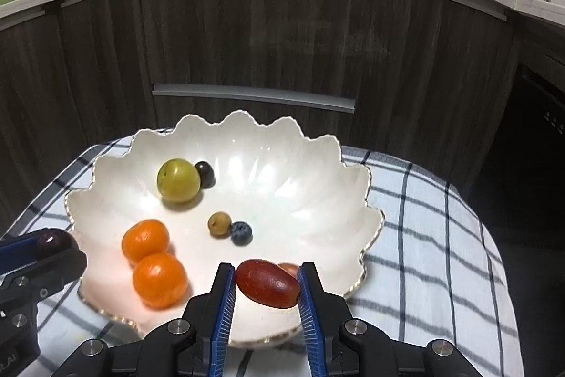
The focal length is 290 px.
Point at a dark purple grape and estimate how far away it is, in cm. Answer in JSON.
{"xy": [52, 243], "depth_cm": 13.0}
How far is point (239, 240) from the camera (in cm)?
27.1
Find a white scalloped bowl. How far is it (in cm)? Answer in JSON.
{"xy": [310, 173], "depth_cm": 31.7}
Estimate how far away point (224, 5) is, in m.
0.605
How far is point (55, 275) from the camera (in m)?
0.115
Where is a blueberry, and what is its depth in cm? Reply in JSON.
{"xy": [241, 233], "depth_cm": 27.0}
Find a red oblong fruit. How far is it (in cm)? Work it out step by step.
Pixel: (269, 283)
Opposite edges: (264, 305), (270, 261)
Size in pixels = sqrt((270 - 264)**2 + (305 - 261)**2) = 44 px
Real size ~ 1.8 cm
Distance = focal length * real size / size in pixels = 290 * 1.8 / 44 = 11.9 cm
